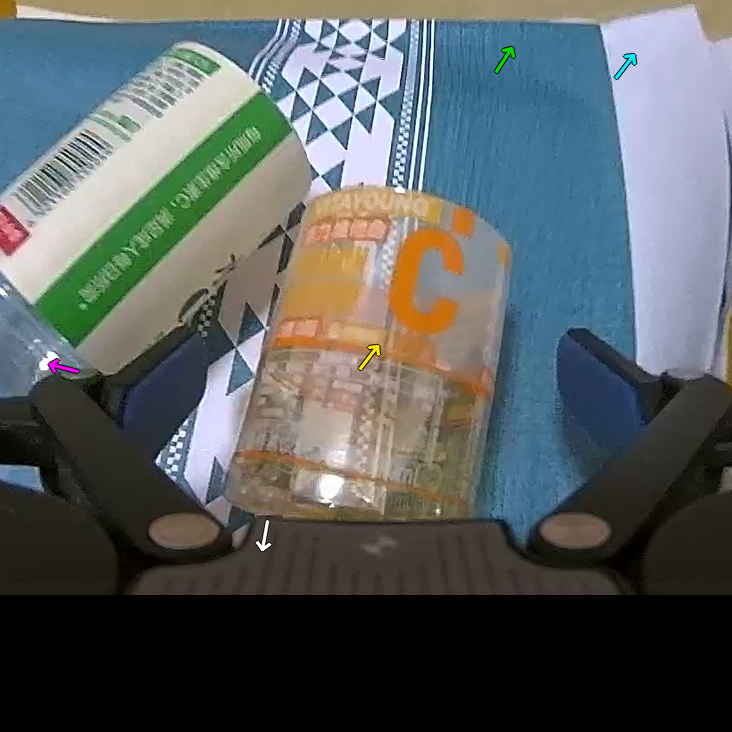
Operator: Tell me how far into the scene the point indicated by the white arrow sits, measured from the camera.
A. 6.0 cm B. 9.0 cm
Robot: A
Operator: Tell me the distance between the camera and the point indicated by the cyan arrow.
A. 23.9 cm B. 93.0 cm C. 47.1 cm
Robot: A
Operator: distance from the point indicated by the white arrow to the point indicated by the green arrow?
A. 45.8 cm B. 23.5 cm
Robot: B
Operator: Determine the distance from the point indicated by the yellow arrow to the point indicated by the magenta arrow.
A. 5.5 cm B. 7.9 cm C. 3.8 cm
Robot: B
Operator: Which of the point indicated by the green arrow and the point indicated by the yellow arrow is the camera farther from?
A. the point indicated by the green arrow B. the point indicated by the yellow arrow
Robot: A
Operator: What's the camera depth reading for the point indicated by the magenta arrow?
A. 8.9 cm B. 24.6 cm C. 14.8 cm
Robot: C
